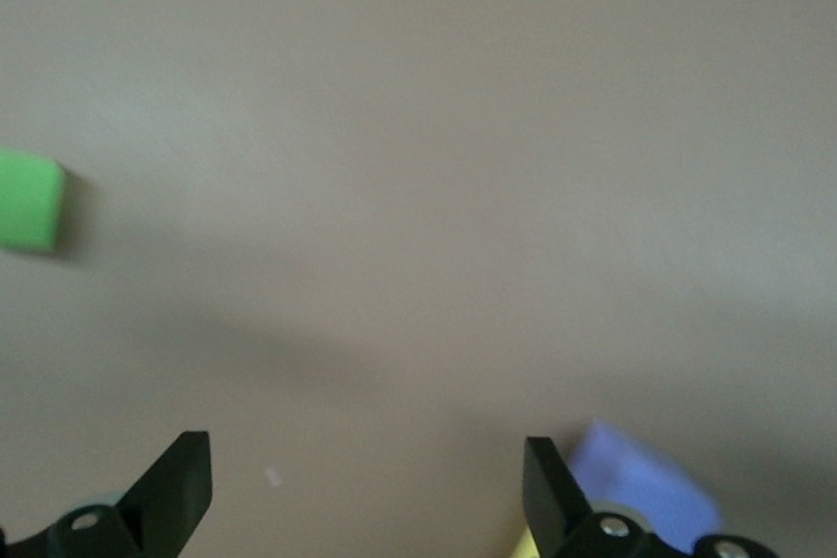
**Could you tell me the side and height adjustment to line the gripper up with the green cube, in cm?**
left: 24.7 cm; up: 9.1 cm

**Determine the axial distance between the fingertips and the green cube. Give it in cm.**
19.0 cm

